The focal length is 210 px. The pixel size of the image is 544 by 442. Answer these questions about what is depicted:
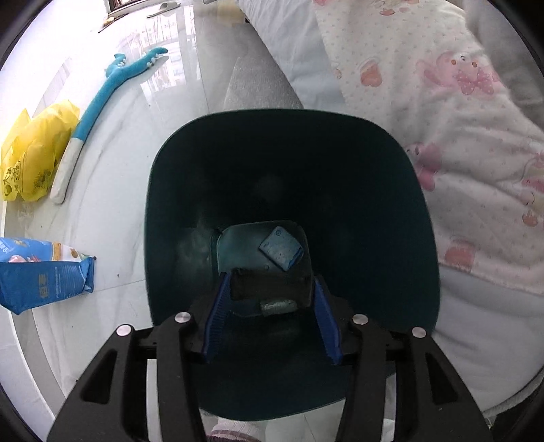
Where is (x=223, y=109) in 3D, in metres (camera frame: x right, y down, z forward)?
(-0.119, -0.295, 0.466)

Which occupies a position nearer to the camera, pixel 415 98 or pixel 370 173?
pixel 415 98

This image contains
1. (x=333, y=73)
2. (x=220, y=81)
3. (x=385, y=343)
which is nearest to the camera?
(x=385, y=343)

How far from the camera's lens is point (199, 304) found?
0.086m

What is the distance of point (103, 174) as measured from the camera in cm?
37.9

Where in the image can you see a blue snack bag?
(47,282)

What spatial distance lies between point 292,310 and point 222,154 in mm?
299

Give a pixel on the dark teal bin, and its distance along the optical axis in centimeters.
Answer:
(289, 190), 28.6 centimeters

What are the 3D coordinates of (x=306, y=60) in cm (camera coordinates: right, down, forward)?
(5.1, -23.2, 22.5)

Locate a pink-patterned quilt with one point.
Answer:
[458, 135]

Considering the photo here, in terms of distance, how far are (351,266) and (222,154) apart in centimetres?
23.1

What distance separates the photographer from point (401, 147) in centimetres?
15.7

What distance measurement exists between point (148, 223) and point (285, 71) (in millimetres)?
340

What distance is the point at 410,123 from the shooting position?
13.4 cm

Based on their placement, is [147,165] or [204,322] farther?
[147,165]

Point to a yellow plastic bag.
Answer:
(34, 159)

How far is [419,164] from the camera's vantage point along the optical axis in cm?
14.5

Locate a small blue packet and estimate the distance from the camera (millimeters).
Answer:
[282,251], 382 millimeters

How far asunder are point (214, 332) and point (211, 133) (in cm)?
13.5

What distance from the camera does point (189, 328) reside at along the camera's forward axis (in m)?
0.070

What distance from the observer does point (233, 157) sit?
0.182m

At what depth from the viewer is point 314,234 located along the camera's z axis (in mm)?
387

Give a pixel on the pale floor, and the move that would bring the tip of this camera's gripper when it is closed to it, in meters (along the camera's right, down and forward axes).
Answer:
[112,211], offset (-0.349, -0.066, 0.236)
